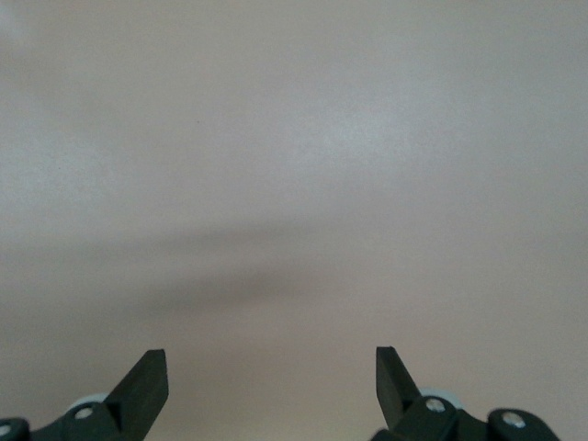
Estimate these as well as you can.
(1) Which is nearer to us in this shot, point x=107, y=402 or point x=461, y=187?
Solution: point x=107, y=402
